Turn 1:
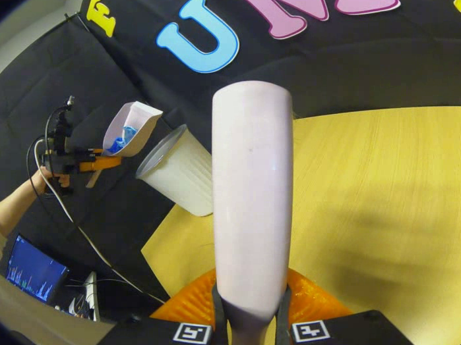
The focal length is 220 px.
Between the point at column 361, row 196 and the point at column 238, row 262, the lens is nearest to the point at column 238, row 262.
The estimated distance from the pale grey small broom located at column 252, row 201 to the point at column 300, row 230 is 34 centimeters.
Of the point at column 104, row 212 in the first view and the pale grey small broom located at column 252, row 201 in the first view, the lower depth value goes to the pale grey small broom located at column 252, row 201 in the first view.
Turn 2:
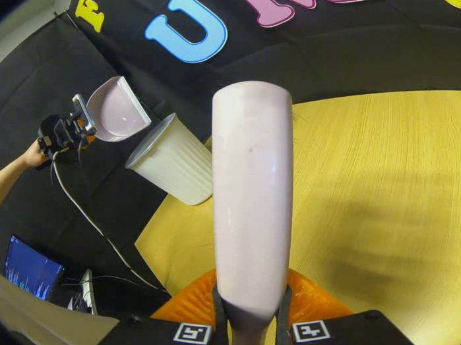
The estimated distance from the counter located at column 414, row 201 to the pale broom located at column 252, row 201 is 31 centimeters.
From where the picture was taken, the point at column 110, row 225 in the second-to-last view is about 110 centimeters away.
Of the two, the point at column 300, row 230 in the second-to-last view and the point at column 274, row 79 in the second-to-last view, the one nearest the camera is the point at column 300, row 230 in the second-to-last view.
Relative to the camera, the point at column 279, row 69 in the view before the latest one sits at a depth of 56 centimeters.
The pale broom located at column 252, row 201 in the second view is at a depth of 9 centimeters.
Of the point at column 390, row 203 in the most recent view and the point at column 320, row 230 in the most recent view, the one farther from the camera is the point at column 320, row 230 in the most recent view.
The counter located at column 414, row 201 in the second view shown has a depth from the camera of 23 centimeters.
